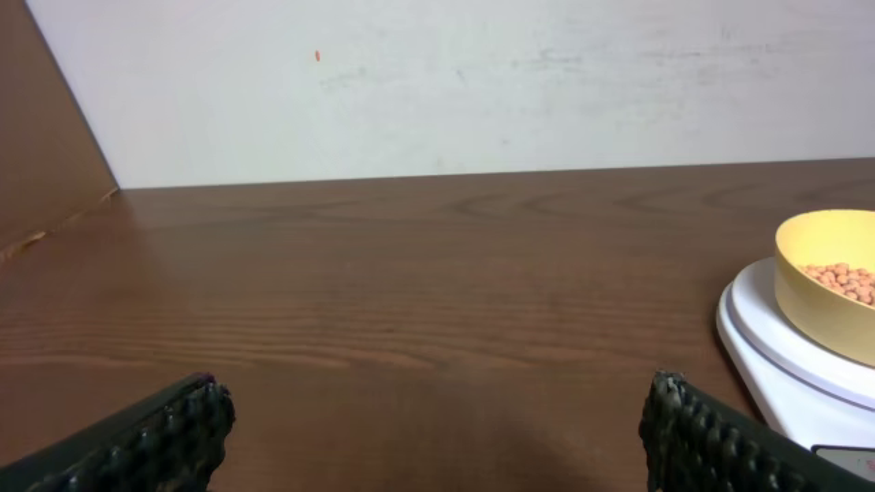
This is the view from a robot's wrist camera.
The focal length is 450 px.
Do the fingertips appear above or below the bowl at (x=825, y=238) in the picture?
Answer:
below
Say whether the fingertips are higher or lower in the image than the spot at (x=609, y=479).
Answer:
higher
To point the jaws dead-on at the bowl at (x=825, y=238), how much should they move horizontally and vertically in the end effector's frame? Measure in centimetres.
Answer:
right by 26.3 centimetres, then down by 5.5 centimetres
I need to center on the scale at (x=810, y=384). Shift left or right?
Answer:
right
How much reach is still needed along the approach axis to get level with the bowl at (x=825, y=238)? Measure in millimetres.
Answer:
202 millimetres
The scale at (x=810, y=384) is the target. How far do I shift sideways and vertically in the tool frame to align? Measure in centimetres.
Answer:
right by 21.2 centimetres, then down by 11.0 centimetres
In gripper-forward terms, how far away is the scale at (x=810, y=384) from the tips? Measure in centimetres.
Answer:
12.1 centimetres
